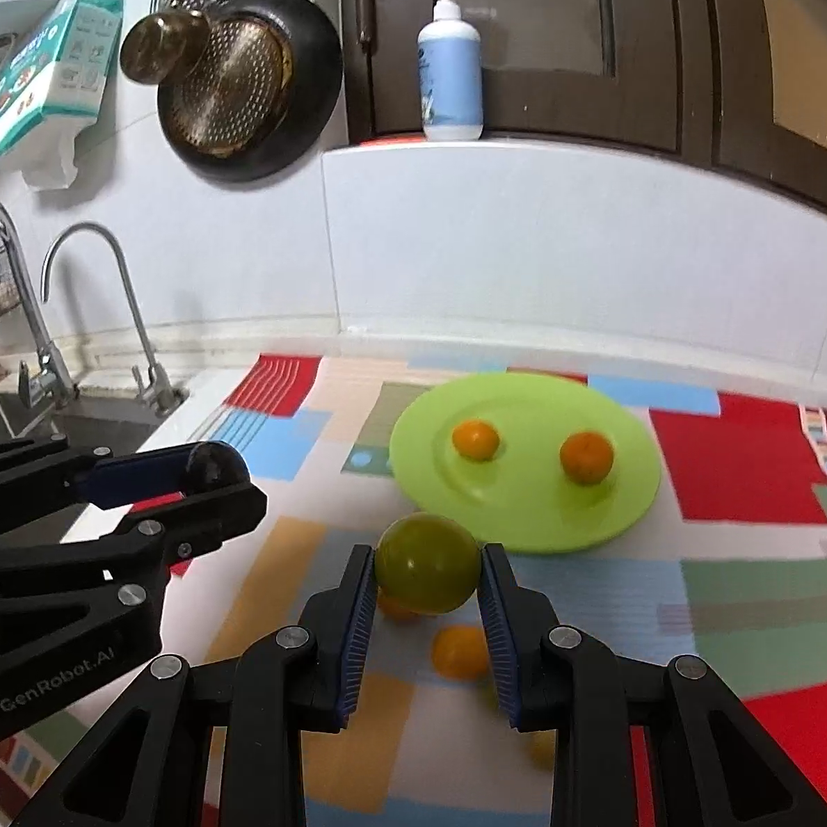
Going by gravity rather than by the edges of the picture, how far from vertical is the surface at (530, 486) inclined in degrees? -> 89 deg
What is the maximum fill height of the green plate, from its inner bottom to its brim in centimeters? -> 1.5 centimeters
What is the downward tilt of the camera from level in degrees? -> 35 deg
